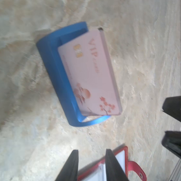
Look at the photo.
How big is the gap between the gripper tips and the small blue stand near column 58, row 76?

85 mm

